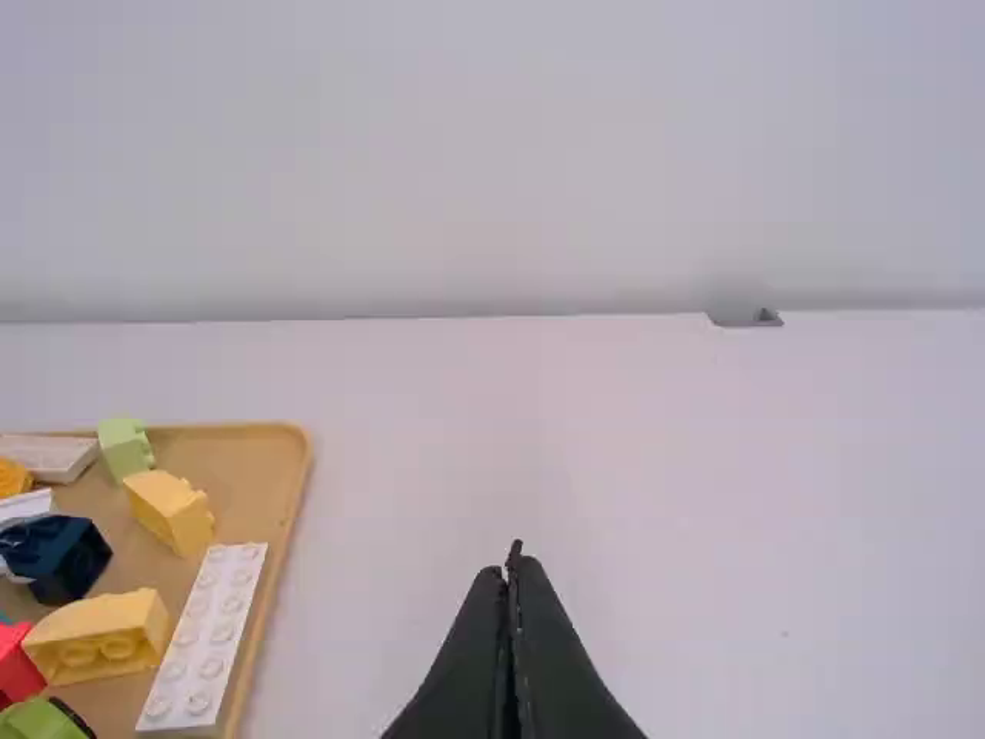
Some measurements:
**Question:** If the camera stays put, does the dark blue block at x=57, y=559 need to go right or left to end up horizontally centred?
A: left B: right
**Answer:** B

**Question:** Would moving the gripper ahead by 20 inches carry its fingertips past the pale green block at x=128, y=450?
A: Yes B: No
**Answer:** A

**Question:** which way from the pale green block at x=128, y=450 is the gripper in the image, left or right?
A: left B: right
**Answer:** B

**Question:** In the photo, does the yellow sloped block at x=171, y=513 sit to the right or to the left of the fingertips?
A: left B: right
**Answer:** A

